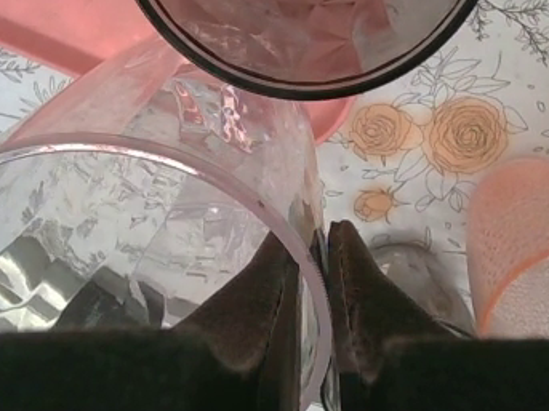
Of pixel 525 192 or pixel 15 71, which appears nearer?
pixel 525 192

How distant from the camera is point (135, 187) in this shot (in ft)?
0.574

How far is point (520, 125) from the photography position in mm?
284

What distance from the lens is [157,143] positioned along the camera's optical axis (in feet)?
0.386

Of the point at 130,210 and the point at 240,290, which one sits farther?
the point at 130,210

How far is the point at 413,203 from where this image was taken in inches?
12.16

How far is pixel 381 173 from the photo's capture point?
30.3 cm

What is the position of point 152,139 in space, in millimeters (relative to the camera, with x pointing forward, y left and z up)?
(118, 22, 12)

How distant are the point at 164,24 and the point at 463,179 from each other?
7.87 inches

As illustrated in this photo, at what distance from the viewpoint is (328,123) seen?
11.17 inches

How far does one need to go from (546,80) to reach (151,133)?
21.6 centimetres

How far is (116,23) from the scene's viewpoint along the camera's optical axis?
0.916ft

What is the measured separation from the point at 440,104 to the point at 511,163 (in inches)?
1.82

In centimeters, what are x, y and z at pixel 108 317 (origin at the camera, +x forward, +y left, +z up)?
(16.7, 4.2, -2.8)

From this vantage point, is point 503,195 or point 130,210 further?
point 503,195

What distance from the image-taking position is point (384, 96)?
28.5 centimetres

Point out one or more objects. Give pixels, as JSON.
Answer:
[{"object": "clear glass", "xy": [53, 234]}]
